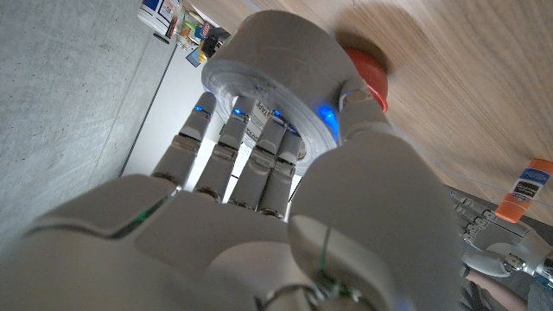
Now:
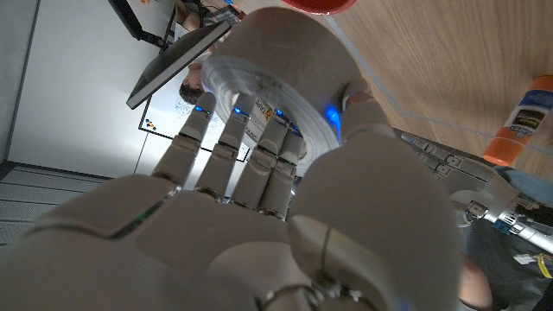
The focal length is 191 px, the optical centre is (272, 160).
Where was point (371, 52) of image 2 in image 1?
[405, 127]
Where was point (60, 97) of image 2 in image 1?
[160, 138]
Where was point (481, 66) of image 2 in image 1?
[489, 147]
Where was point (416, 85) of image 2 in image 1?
[447, 152]
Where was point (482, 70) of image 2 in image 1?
[491, 149]
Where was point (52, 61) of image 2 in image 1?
[161, 114]
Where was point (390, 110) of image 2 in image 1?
[434, 167]
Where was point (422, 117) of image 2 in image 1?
[465, 177]
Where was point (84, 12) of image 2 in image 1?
[187, 81]
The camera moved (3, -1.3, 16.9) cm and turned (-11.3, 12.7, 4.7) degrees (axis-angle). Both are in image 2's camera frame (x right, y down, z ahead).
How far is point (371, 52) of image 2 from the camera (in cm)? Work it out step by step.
In image 1: (405, 127)
Lens distortion: small, but non-square pixels can throw off triangulation
Depth by eye ≈ 37.0 cm
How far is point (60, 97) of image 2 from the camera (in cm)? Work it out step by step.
In image 1: (160, 138)
Lens distortion: small
Corrected for the turn = (160, 138) rotated by (11.3, -12.7, -4.7) degrees = (83, 104)
Disparity in x = 83 - 60 = 23 px
Pixels from centre = 83 - 272 = -189 px
Depth = (focal length * move right - pixels from centre * move ahead) / disparity = (191 * 3 - (-189) * 16.9) / 23 = (573 - (-3194.1)) / 23 = 3767.1 / 23 = 163.8 cm
